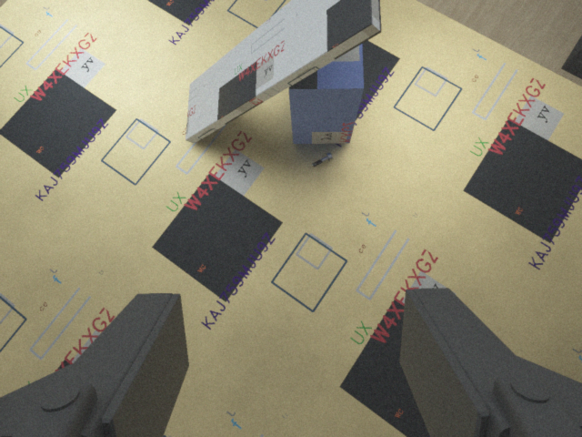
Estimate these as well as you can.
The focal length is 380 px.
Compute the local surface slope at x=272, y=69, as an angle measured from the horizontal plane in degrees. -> 44 degrees
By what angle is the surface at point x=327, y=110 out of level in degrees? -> 90 degrees
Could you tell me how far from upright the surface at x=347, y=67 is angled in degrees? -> 90 degrees
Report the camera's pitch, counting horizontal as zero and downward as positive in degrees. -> 76 degrees
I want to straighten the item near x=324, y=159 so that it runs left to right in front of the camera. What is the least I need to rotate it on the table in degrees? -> 27 degrees
